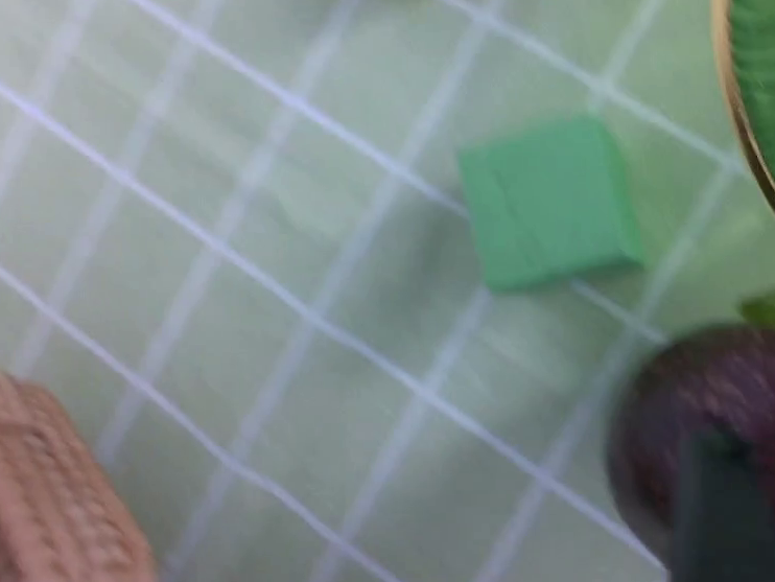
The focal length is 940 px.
### How far should the jaws open to grab the green block, in centimetres? Roughly is fine.
4

### please estimate depth for the green block
Use centimetres. Roughly is fine.
22

